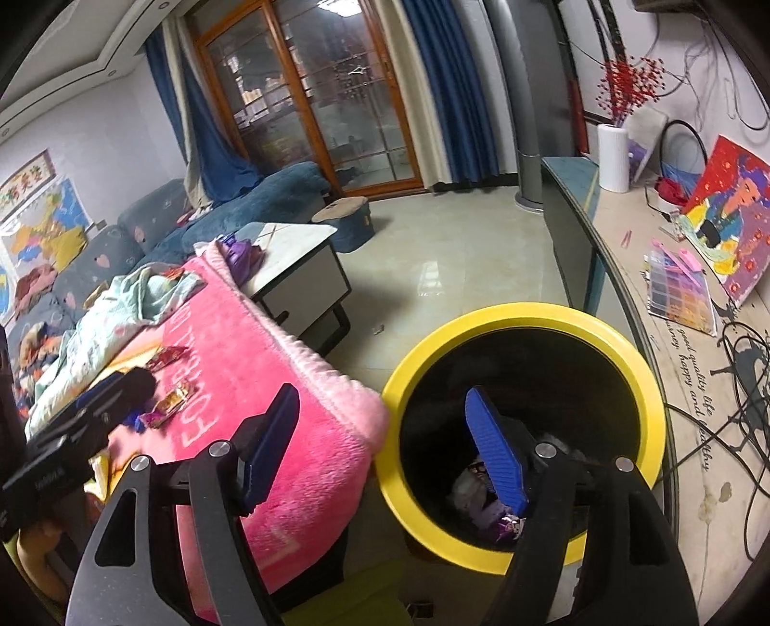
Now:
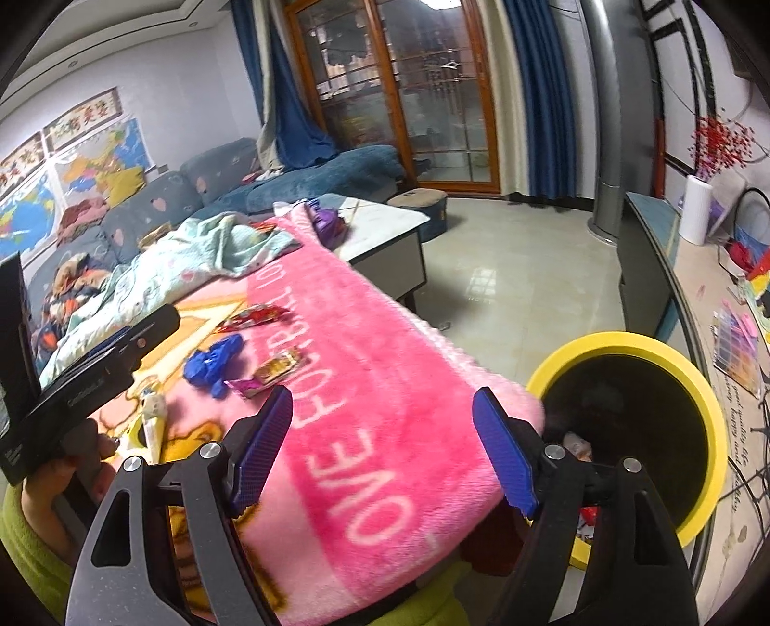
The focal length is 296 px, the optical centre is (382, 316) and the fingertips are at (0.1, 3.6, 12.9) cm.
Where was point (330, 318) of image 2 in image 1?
[215, 348]
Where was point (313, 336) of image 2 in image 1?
[202, 367]
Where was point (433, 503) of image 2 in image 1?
[273, 502]
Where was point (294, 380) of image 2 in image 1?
[186, 407]
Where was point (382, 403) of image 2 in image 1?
[240, 416]
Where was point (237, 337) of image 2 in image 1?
[153, 379]
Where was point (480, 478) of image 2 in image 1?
[311, 477]
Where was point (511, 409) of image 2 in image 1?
[344, 408]
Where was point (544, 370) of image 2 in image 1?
[409, 361]
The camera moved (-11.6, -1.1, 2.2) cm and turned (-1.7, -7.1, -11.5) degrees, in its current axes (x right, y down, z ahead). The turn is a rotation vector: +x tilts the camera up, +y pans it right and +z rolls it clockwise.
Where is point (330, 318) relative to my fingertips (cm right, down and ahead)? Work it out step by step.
In image 1: (215, 348)
Lens distortion: too large to triangulate
Estimated depth ~ 34.2 cm
Right of the camera = (x - centre x) * depth / focal length = (330 - 382) * 34.2 / 296 = -6.0 cm
Down from the camera = (y - centre y) * depth / focal length = (318 - 316) * 34.2 / 296 = 0.2 cm
Offset = (right, down, depth) - fingertips = (-6.0, 0.2, 34.2) - (0.1, 3.6, 12.9) = (-6.1, -3.4, 21.3) cm
Would the fingertips close on that exact spot? no
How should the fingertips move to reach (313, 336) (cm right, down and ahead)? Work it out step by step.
In image 1: (202, 367)
Lens distortion: too large to triangulate
Estimated depth ~ 32.3 cm
Right of the camera ~ -7.7 cm
Down from the camera ~ 2.3 cm
Offset = (right, down, depth) - fingertips = (-7.7, 2.3, 32.3) - (0.1, 3.6, 12.9) = (-7.8, -1.3, 19.4) cm
Would the fingertips close on that exact spot? no
